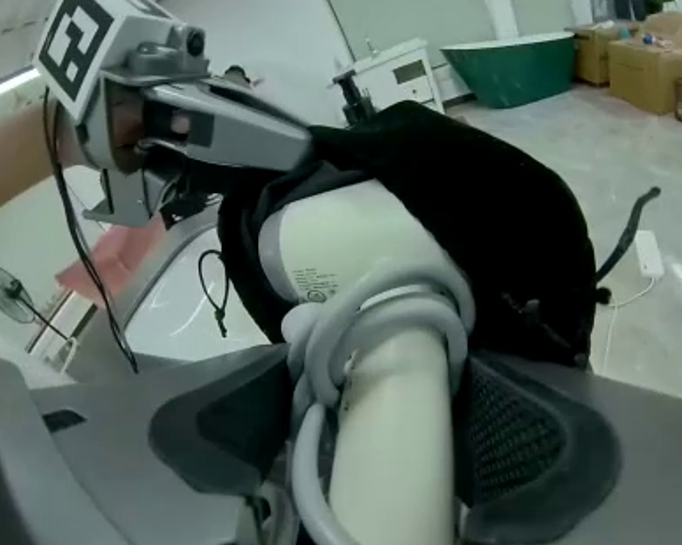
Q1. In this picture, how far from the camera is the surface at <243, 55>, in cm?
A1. 241.4

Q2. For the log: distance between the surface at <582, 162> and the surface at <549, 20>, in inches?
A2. 84.8

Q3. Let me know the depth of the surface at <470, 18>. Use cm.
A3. 174.3

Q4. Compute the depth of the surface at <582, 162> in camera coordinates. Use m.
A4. 1.054

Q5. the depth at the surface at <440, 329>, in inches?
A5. 2.9

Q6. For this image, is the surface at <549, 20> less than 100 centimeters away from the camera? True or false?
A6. False.

